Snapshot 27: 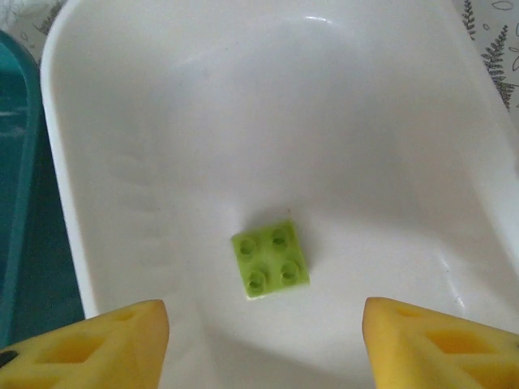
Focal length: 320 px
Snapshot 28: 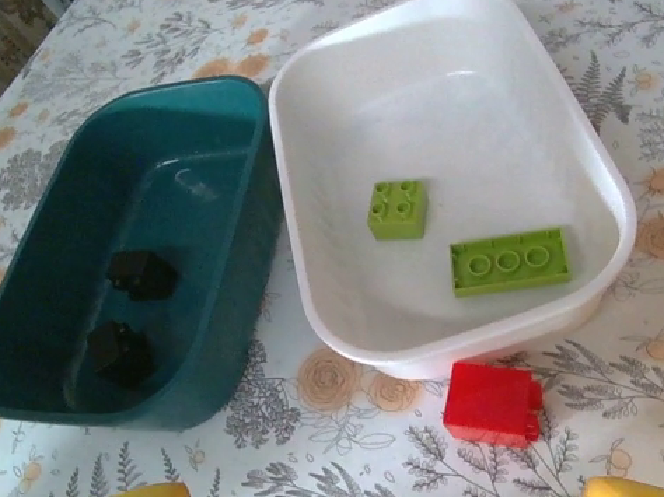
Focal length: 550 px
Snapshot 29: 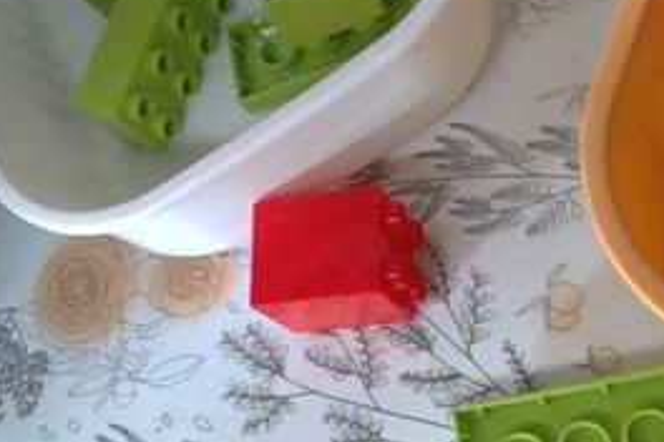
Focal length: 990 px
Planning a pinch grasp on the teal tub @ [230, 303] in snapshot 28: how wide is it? about 0.168 m
